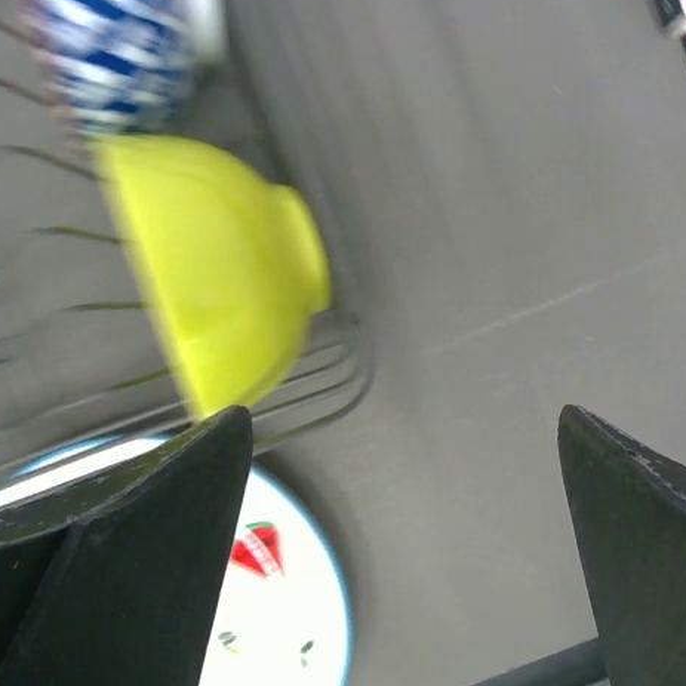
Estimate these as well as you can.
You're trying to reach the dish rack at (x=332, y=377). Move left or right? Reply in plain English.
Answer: In this image, the dish rack at (x=332, y=377) sits on the gripper's left.
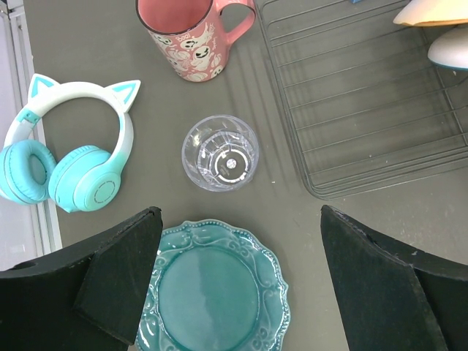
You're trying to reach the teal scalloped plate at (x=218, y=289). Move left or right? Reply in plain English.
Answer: In this image, the teal scalloped plate at (x=218, y=289) sits on the gripper's left.
